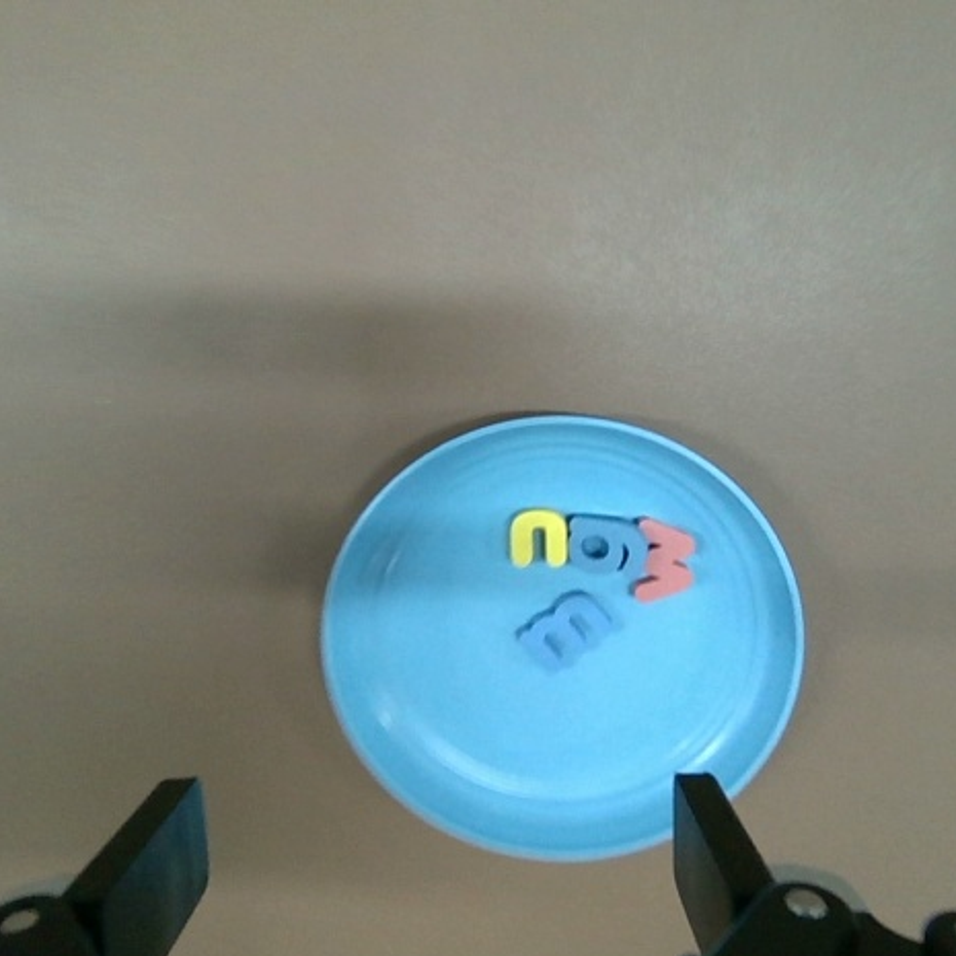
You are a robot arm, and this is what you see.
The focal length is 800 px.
Input: Across and up/down, how far is the red w-shaped letter from where the TCP is pointing in m?
Output: right: 0.085; up: 0.007
Input: Tell me the sideways distance I'd have to cover to line up with the blue plate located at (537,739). [m]
Output: right: 0.032
Input: Robot, how far forward along the approach axis is the blue plate from your fingertips in m?
Output: 0.187
Input: Along the direction of approach, how far does the red w-shaped letter lie ahead of the tips in m?
Output: 0.169
